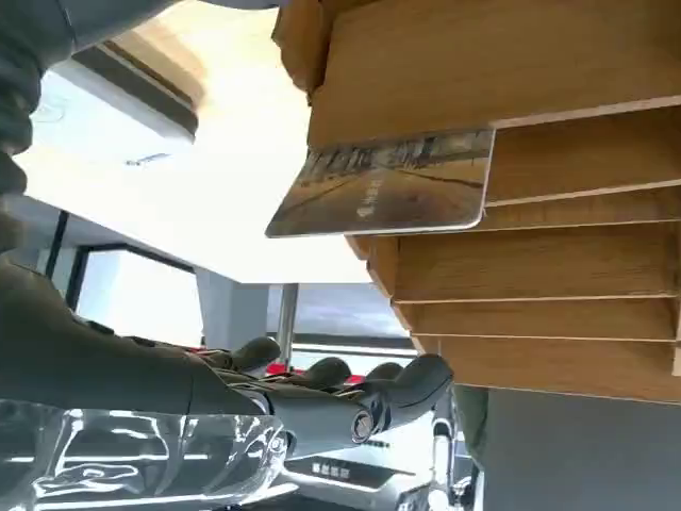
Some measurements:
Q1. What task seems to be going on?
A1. Possibly placing or removing a card at a wooden rack

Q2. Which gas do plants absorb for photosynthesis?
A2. Carbon dioxide

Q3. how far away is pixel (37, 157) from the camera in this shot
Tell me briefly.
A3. Looks like 36.3cm.

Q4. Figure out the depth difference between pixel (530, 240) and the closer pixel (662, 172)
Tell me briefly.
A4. 5.7cm.

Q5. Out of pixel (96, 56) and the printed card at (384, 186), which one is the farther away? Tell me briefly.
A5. Pixel (96, 56).

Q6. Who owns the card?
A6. Can't tell from the photo

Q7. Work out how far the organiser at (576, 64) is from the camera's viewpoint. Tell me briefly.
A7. 11.5cm from the camera.

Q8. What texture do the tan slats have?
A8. A fine wood grain

